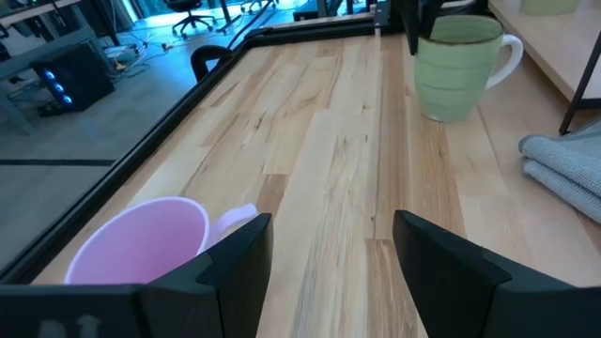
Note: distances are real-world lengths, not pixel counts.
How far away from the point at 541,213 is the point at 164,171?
0.420m

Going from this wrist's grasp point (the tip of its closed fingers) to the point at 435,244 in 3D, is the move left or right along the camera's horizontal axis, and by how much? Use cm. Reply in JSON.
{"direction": "right", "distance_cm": 2.3}

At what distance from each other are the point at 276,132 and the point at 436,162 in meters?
0.215

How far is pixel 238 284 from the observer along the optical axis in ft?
0.222

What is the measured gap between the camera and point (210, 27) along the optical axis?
4330 mm

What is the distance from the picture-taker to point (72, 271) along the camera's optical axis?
0.582ft

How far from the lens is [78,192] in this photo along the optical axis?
183.7cm

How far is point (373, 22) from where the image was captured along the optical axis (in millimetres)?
696

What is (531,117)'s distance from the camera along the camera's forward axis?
36.3 centimetres

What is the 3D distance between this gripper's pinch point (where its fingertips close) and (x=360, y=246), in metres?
0.169

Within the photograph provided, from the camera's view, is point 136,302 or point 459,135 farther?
point 459,135

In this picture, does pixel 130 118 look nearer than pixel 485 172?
No

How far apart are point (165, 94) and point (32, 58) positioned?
3.535 feet

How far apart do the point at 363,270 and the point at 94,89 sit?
3.466m

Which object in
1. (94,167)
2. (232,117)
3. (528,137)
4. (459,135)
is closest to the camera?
(528,137)

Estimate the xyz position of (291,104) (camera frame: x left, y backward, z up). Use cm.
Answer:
(2.0, -49.2, 10.9)

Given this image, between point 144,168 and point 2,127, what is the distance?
3.601m

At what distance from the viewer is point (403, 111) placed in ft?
1.381

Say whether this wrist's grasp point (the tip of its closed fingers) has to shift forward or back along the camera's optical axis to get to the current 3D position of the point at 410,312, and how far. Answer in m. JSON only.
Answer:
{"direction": "forward", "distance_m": 0.108}

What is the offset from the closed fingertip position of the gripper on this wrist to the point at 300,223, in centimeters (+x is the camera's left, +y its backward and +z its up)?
(1.3, -18.9, -3.2)

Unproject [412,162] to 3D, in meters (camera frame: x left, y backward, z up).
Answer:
(-0.121, -0.338, 0.010)

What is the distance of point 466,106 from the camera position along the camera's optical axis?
1.160 ft

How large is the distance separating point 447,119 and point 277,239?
10.07 inches

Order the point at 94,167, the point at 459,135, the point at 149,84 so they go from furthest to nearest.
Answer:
the point at 149,84 > the point at 94,167 > the point at 459,135

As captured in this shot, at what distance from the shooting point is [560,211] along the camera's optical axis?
0.259 meters

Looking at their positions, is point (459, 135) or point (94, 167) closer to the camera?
point (459, 135)

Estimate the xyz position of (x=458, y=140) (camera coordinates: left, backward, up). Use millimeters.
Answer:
(-182, -355, 37)
